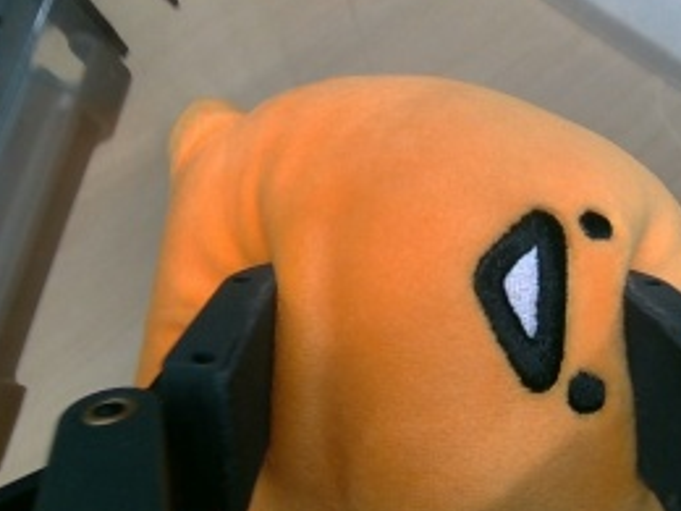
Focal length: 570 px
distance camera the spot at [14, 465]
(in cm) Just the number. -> 21.5
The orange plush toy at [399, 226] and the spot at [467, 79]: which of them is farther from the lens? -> spot at [467, 79]
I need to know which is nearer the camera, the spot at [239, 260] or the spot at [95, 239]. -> spot at [239, 260]
